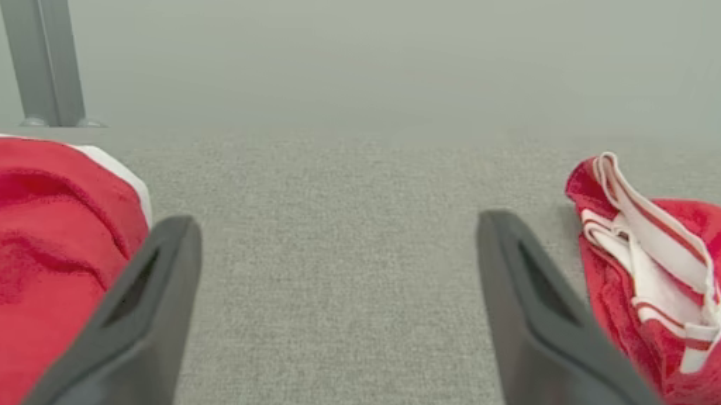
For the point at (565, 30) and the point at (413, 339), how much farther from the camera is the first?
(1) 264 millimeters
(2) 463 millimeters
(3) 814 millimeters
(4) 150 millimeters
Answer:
(2)
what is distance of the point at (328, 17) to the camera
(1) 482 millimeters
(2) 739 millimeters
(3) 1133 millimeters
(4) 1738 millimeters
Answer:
(2)
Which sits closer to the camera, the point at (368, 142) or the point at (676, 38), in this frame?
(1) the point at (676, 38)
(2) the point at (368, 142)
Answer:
(2)
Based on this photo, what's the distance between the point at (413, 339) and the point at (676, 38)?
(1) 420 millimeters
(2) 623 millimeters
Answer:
(2)
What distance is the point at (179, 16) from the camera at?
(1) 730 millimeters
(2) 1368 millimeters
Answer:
(1)
